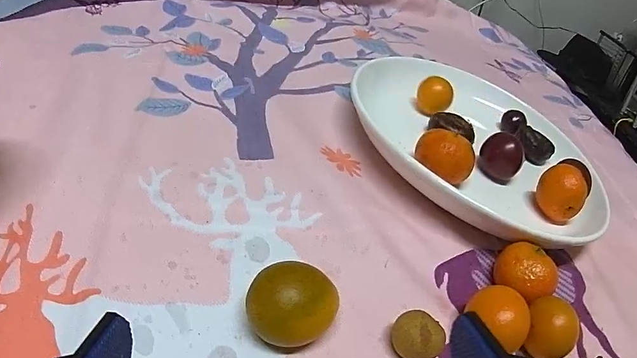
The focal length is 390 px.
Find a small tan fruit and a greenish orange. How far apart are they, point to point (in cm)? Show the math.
Small tan fruit: pixel (418, 337), depth ≈ 16.6 cm
Greenish orange: pixel (292, 304), depth ≈ 15.5 cm
Gap across the image ≈ 6.1 cm
Depth gap = 16.6 - 15.5 = 1.1 cm
Total distance = √(gap across the image² + depth gap²) = √(6.1² + 1.1²) = 6.2 cm
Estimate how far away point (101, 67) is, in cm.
31.4
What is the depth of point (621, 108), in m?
0.877
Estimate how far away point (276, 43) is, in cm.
41.2
